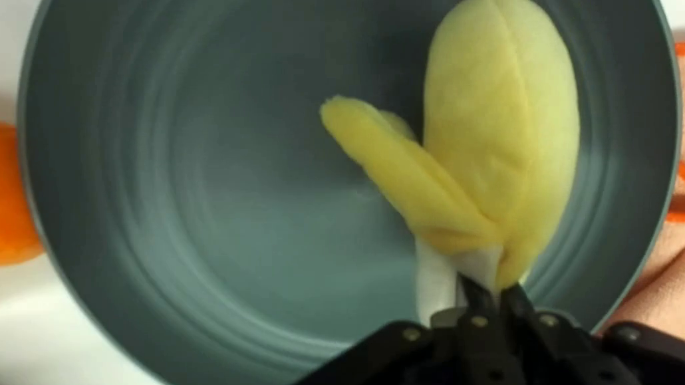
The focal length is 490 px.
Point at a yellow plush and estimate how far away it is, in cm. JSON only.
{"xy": [476, 187], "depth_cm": 14.0}
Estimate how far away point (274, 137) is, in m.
0.206
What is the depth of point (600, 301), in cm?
22.6
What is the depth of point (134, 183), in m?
0.196
